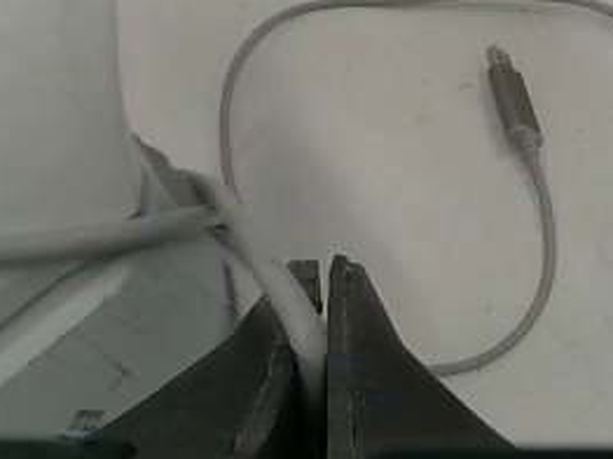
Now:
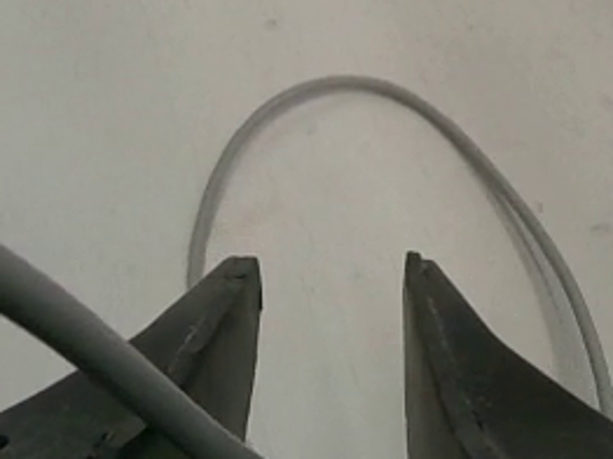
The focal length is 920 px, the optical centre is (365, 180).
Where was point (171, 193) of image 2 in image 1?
[200, 135]
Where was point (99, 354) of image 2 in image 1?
on the gripper
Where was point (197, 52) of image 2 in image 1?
[200, 37]
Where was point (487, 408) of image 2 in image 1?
on the gripper
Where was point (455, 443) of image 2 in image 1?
on the gripper
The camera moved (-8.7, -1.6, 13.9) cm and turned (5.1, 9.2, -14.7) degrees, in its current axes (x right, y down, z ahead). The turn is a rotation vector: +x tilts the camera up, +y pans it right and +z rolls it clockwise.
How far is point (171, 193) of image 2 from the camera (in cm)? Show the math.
Match in image 1: (200, 135)
Lens distortion: small
With the camera's turn undone = (200, 135) rotated by (-5.1, -9.2, 14.7) degrees = (51, 155)
Parallax in x = 51 - 171 = -120 px
Pixels from centre = 51 - 365 = -314 px
Depth = (focal length · move right - pixels from centre · move ahead) / parallax = (920 · (-8.7) - (-314) · 13.9) / (-120) = (-8004 - (-4364.6)) / (-120) = -3639.4 / (-120) = 30.3 cm
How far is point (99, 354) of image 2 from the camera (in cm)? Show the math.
Match in image 1: it moves with the camera, so can't triangulate
Depth ≈ 7.3 cm
